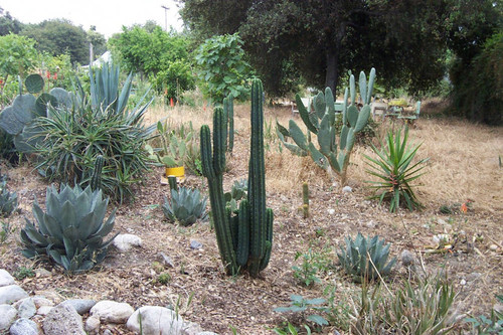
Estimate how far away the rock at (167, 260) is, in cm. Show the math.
Opposite edges: (159, 253), (174, 267)
True span ≈ 13.6 cm
Span in pixels = sqrt((174 - 159)^2 + (267 - 253)^2) = 21 px
Focal length ≈ 430 px
Depth = focal length * true span / span in pixels = 430 * 13.6 / 21 = 278.5 cm
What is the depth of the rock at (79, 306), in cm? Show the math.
Opposite edges: (63, 301), (95, 301)
True span ≈ 16.2 cm
Span in pixels = 95 - 63 = 32 px
Depth = focal length * true span / span in pixels = 430 * 16.2 / 32 = 217.7 cm
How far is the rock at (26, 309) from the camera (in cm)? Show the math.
Opposite edges: (28, 297), (28, 318)
True span ≈ 10.3 cm
Span in pixels = 318 - 297 = 21 px
Depth = focal length * true span / span in pixels = 430 * 10.3 / 21 = 210.9 cm
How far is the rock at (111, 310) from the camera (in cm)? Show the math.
Opposite edges: (90, 308), (131, 315)
True span ≈ 20.6 cm
Span in pixels = sqrt((131 - 90)^2 + (315 - 308)^2) = 42 px
Depth = focal length * true span / span in pixels = 430 * 20.6 / 42 = 210.9 cm
